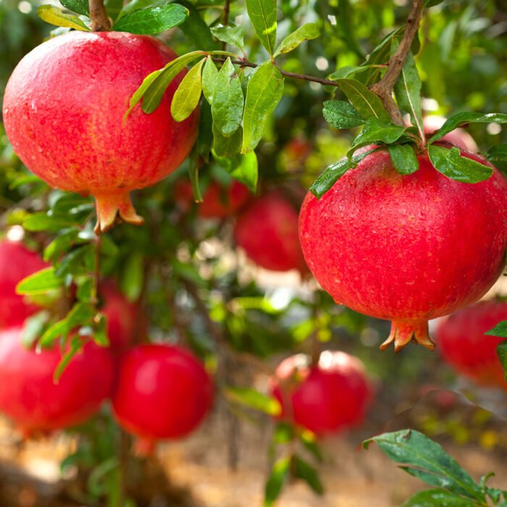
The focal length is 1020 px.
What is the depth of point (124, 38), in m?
0.503
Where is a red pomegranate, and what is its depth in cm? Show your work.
Position in the image: (92, 118)
Opposite edges: (35, 48), (151, 183)
Size in the image = sqrt((151 - 35)^2 + (183 - 48)^2) = 178 px
True size ≈ 8.6 cm
Distance from the camera = focal length * true size / size in the image = 1020 * 8.6 / 178 = 49.3 cm
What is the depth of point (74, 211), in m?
0.664
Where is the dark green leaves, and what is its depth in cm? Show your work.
Position in the image: (260, 102)
Opposite edges: (246, 152), (271, 62)
Size in the image = sqrt((271 - 246)^2 + (152 - 62)^2) = 93 px
True size ≈ 4.3 cm
Distance from the camera = focal length * true size / size in the image = 1020 * 4.3 / 93 = 47.2 cm
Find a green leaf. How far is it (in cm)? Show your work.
Position in the image: (426, 461)
Opposite edges: (373, 437), (484, 497)
Size in the image = sqrt((484 - 373)^2 + (497 - 437)^2) = 126 px
True size ≈ 6.5 cm
Distance from the camera = focal length * true size / size in the image = 1020 * 6.5 / 126 = 52.6 cm
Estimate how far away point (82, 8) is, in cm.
51.6
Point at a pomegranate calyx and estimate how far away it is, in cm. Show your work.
Position in the image: (408, 334)
Opposite edges: (380, 345), (427, 333)
Size in the image = sqrt((427 - 380)^2 + (345 - 333)^2) = 49 px
True size ≈ 2.4 cm
Distance from the camera = focal length * true size / size in the image = 1020 * 2.4 / 49 = 50.0 cm
